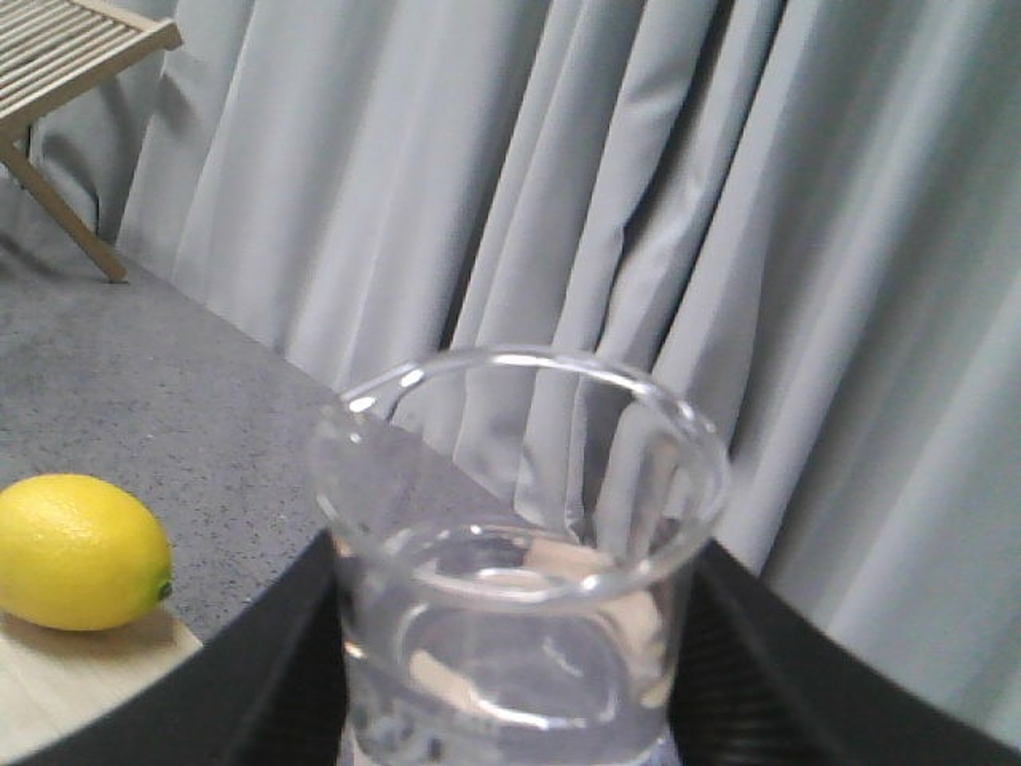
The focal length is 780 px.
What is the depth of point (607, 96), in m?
0.60
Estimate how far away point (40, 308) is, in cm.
71.4
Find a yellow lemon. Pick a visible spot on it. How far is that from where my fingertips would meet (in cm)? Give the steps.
Where the fingertips would meet: at (521, 577), depth ≈ 11.7 cm
Yellow lemon: at (83, 549), depth ≈ 32.9 cm
Forward = object depth − fingertip depth = 32.9 − 11.7 = 21.2 cm
Right of the fingertips ≈ -18.1 cm
Down from the fingertips ≈ 4.5 cm
Total distance = √(forward² + right² + down²) = √(21.2² + (-18.1)² + 4.5²) = 28.2 cm
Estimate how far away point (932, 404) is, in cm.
50.7
